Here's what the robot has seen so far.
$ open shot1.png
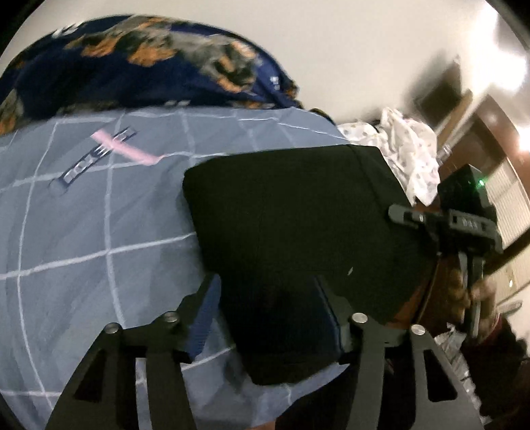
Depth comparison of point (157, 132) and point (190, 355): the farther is point (157, 132).
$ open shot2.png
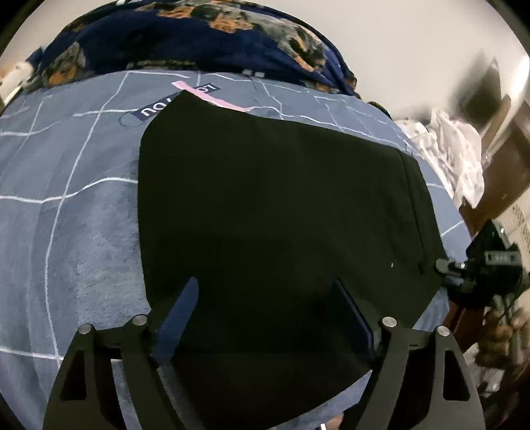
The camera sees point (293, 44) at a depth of 12.4 inches.
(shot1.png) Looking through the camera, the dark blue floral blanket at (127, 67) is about 8.9 inches away.
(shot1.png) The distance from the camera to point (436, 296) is 44.6 inches.
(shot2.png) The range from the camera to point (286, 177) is 6.7 inches.
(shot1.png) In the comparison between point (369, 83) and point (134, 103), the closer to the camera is point (134, 103).
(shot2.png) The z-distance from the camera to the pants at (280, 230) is 5.7 inches.
